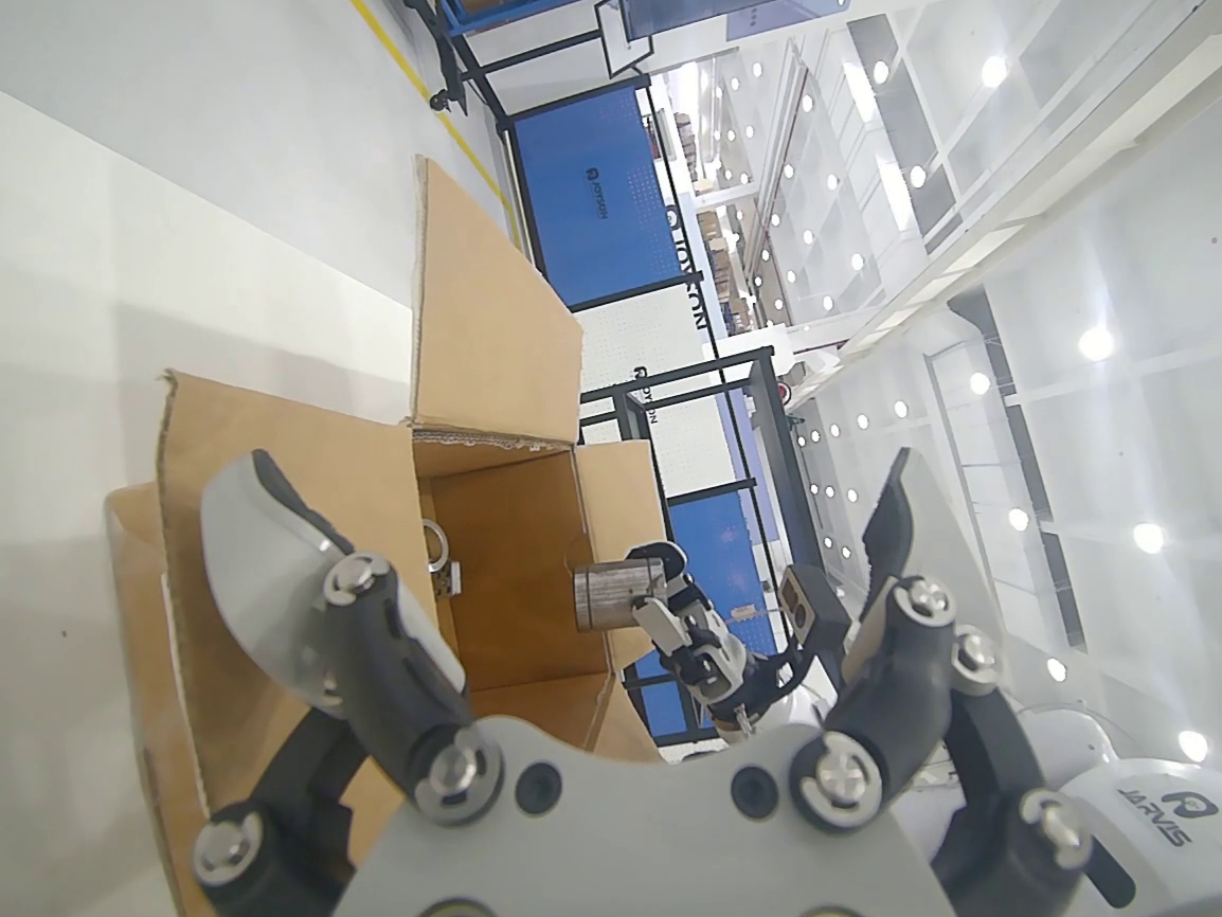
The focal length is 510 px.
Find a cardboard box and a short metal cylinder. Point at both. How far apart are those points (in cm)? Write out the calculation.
Cardboard box: pixel (472, 347), depth ≈ 25.3 cm
Short metal cylinder: pixel (605, 588), depth ≈ 37.6 cm
Gap in the image plane ≈ 16.7 cm
Depth gap = 37.6 - 25.3 = 12.3 cm
Total distance = sqrt(gap in the image plane^2 + depth gap^2) = sqrt(16.7^2 + 12.3^2) = 20.7 cm
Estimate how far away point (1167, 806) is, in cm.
32.6
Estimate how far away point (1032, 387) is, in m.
4.32
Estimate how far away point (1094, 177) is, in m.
3.71
